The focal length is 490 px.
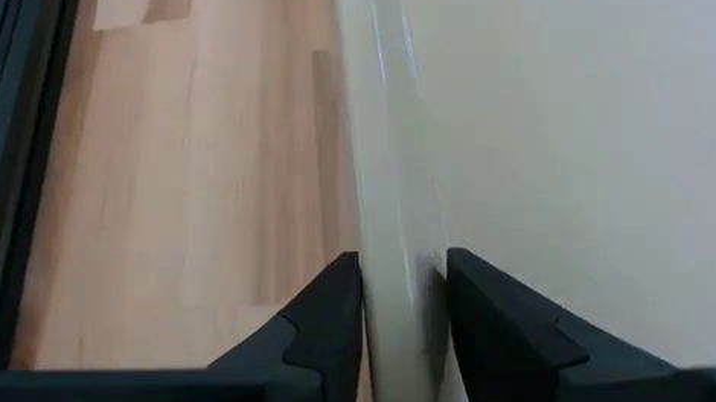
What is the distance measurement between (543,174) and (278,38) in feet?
0.338

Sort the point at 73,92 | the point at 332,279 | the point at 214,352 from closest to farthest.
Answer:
1. the point at 332,279
2. the point at 214,352
3. the point at 73,92

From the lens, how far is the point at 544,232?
0.443 ft

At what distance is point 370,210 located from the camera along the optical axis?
0.106 meters

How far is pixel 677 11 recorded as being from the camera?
0.529 ft

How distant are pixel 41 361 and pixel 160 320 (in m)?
0.034

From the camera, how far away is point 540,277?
13.0cm

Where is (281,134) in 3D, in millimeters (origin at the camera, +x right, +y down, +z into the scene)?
(-25, -22, 160)

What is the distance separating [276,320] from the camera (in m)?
0.073

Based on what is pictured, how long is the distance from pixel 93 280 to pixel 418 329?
0.101 metres

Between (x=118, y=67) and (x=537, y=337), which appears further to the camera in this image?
(x=118, y=67)

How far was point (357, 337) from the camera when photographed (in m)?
0.085

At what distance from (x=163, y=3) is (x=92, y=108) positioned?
5.1 cm

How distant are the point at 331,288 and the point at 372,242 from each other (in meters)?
0.020

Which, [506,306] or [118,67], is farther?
[118,67]

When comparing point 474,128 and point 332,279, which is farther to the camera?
point 474,128

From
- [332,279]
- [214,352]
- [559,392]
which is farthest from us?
[214,352]

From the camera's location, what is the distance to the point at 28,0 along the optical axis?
174mm

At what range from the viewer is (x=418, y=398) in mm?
92

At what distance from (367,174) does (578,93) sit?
8.2 centimetres

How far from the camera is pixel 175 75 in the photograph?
0.174m

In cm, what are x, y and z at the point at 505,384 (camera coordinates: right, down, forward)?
(2.2, 2.8, 7.5)

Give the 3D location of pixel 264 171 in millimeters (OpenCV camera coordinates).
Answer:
(-29, -9, 154)
